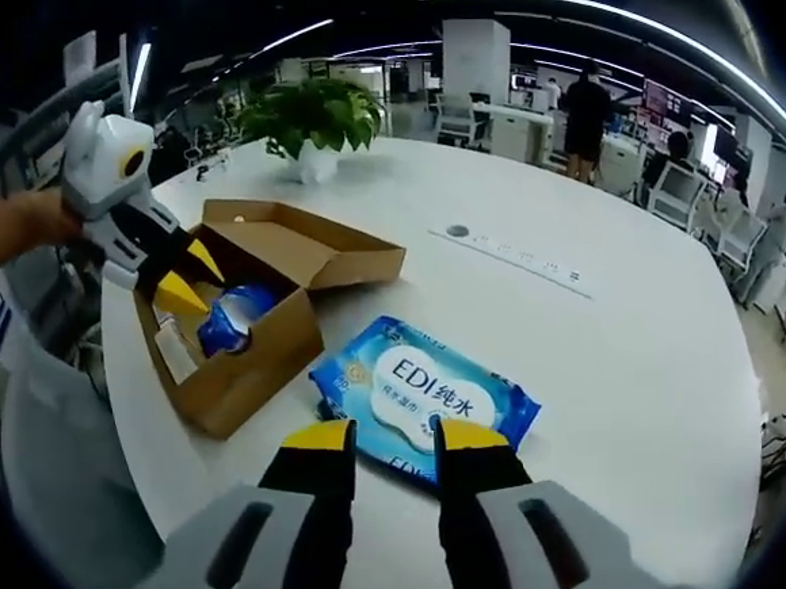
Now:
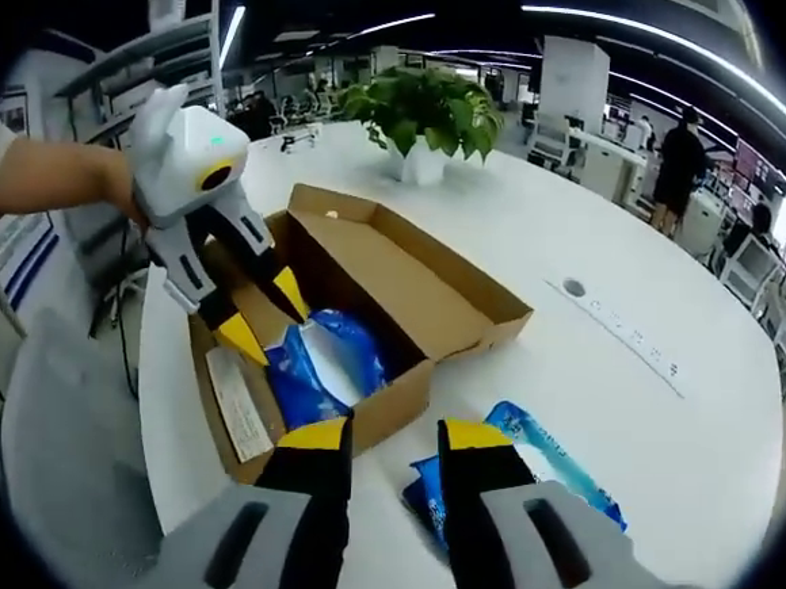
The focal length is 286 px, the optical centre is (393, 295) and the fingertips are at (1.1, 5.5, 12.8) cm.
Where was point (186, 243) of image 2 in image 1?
[116, 231]
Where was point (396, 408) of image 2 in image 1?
[288, 332]
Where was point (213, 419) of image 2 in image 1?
[160, 368]
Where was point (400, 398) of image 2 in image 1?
[287, 321]
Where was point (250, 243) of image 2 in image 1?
[162, 226]
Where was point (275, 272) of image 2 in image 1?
[188, 244]
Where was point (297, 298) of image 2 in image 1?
[209, 260]
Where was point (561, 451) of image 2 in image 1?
[440, 345]
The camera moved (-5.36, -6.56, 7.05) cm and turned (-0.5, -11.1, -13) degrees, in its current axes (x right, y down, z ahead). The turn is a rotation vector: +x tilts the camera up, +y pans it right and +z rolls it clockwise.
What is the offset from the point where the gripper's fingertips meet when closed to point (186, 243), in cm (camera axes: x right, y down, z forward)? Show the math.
Match in image 1: (116, 231)
Lens distortion: too large to triangulate
Estimated depth: about 15.7 cm
Right of the camera: about -14.3 cm
Down from the camera: about -3.6 cm
From the fingertips = (right, down, depth) - fingertips = (-14.3, -3.6, 15.7) - (1.1, 5.5, 12.8) = (-15.4, -9.1, 2.9) cm
Between the fingers? no
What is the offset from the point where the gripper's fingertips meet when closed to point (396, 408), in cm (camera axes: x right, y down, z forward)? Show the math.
Match in image 1: (288, 332)
Lens distortion: small
Without the rotation = (288, 332) rotated by (0.5, 11.1, 13) degrees = (342, 310)
Parallax in y = 310 - 408 = -98 px
Pixels from centre = 310 - 295 = 15 px
Depth = (focal length * move down - pixels from centre * move ahead) / parallax = (286 * (-6.56) - 15 * 7.05) / (-98) = (-1876.16 - 105.75) / (-98) = -1981.91 / (-98) = 20.2 cm
Right of the camera: about 0.2 cm
Down from the camera: about 8.5 cm
From the fingertips = (right, down, depth) - fingertips = (0.2, 8.5, 20.2) - (1.1, 5.5, 12.8) = (-0.9, 3.0, 7.4) cm
Between the fingers? no
